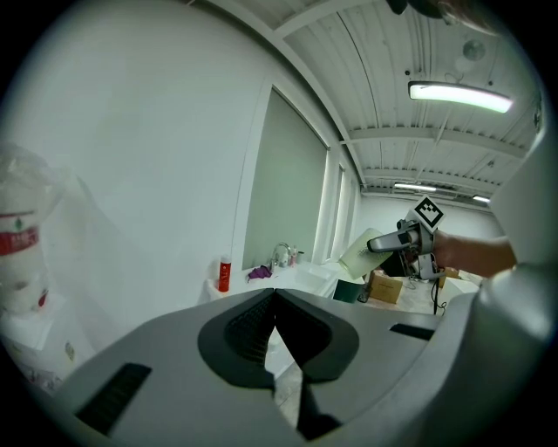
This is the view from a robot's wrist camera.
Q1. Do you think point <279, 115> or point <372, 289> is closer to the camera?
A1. Point <279, 115>

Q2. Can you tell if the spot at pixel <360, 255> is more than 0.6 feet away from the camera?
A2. Yes

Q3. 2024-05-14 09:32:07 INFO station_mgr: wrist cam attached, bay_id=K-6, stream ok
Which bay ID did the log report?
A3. K-6

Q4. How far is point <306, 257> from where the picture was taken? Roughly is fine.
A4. 7 feet

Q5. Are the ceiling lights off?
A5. No, they're on

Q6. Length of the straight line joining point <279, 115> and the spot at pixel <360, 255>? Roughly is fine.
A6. 5 feet

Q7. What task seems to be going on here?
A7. Wiping or cleaning around a sink

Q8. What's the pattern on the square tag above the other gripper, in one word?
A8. Checkered

